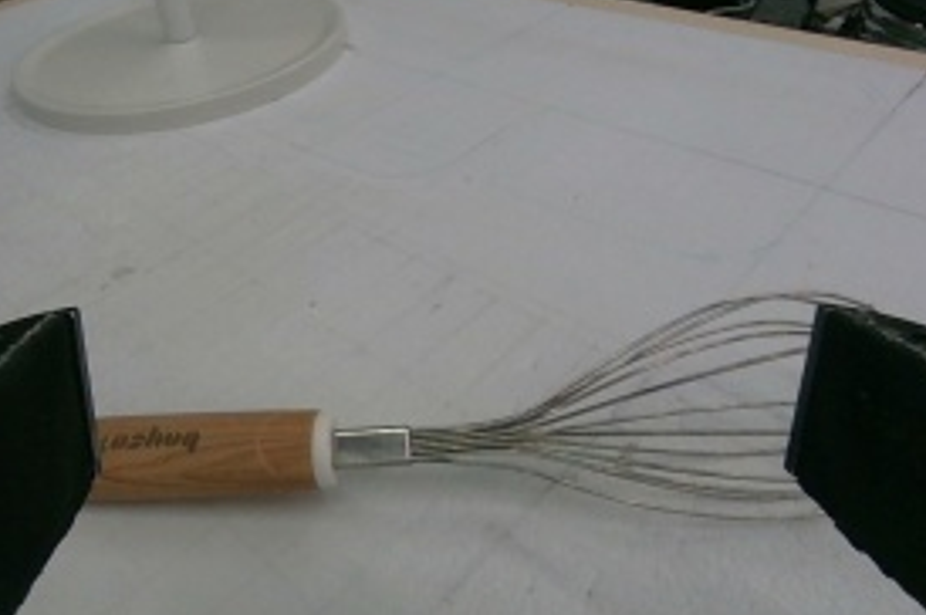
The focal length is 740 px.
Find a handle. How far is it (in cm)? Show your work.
Location: (255, 451)
Edge pixels: (212, 413), (212, 495)
Size in pixels = 495 - 413 = 82 px
Real size: about 2.1 cm
Depth = focal length * real size / size in pixels = 740 * 2.1 / 82 = 19.0 cm
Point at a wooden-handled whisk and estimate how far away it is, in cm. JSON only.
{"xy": [657, 434], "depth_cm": 19.8}
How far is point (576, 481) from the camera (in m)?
0.19
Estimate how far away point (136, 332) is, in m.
0.26
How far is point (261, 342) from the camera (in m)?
0.25
